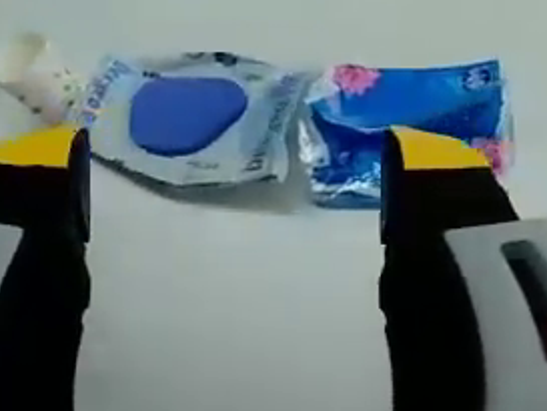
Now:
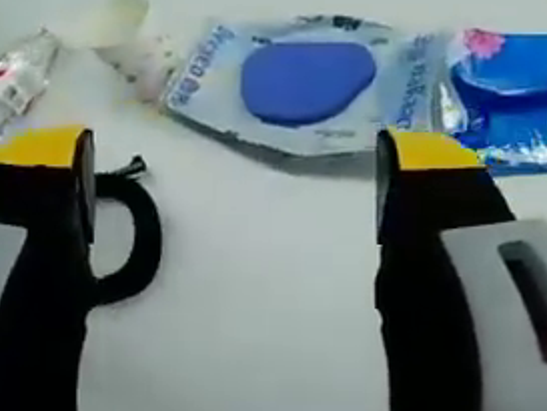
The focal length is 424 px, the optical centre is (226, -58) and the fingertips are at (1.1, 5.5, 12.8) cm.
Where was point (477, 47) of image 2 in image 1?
[348, 83]
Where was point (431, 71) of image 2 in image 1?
[289, 109]
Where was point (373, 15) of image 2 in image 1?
[252, 51]
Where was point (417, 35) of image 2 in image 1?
[286, 73]
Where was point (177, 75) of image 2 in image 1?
[76, 107]
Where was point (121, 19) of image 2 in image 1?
[21, 56]
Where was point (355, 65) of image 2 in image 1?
[228, 99]
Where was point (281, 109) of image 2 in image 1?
[161, 140]
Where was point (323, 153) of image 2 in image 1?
[191, 182]
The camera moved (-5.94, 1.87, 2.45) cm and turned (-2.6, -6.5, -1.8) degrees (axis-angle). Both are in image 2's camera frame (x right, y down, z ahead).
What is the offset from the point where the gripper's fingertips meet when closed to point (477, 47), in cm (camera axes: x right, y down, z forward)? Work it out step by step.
In image 1: (348, 83)
Lens distortion: too large to triangulate
Depth ≈ 25.9 cm
Right of the camera ≈ 18.0 cm
Down from the camera ≈ 7.5 cm
Offset = (right, down, depth) - fingertips = (18.0, 7.5, 25.9) - (1.1, 5.5, 12.8) = (16.9, 2.0, 13.1) cm
Between the fingers? no
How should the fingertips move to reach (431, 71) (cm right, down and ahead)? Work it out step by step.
In image 1: (289, 109)
Lens distortion: too large to triangulate
Depth ≈ 23.3 cm
Right of the camera ≈ 12.7 cm
Down from the camera ≈ 8.0 cm
Offset = (right, down, depth) - fingertips = (12.7, 8.0, 23.3) - (1.1, 5.5, 12.8) = (11.6, 2.5, 10.5) cm
Between the fingers? no
